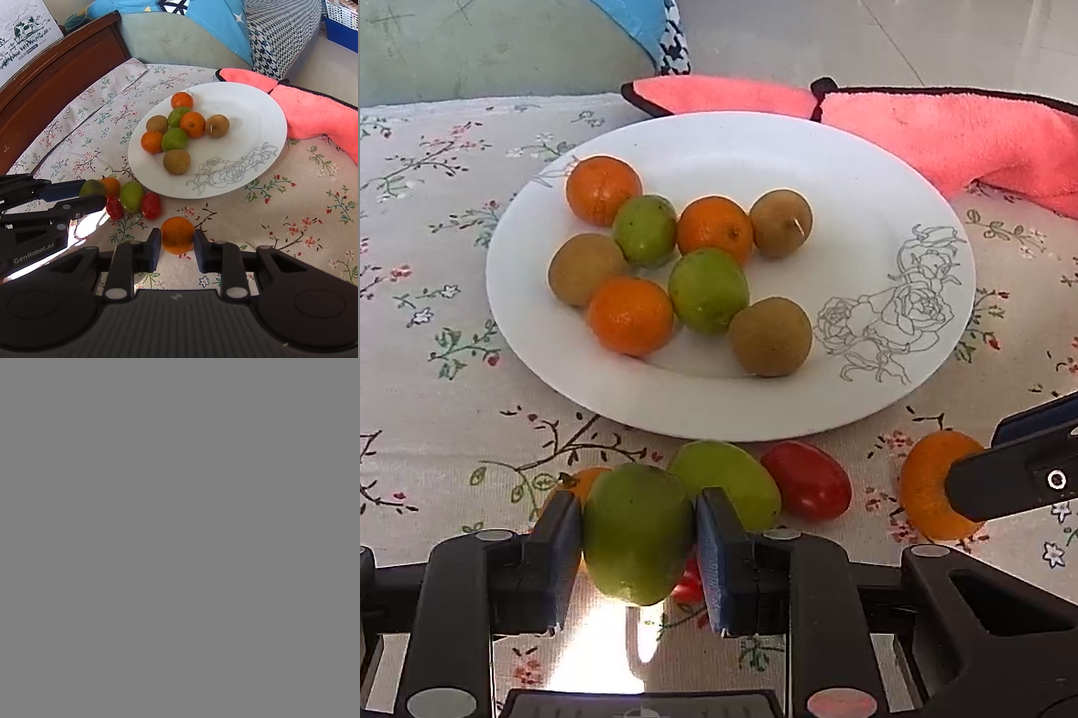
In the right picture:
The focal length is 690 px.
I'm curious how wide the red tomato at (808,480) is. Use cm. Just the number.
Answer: 2.1
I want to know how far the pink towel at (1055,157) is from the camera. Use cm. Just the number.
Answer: 31.4
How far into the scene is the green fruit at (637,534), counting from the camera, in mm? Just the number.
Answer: 139
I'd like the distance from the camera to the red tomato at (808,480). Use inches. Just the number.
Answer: 7.9
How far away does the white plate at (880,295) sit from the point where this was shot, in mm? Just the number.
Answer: 268
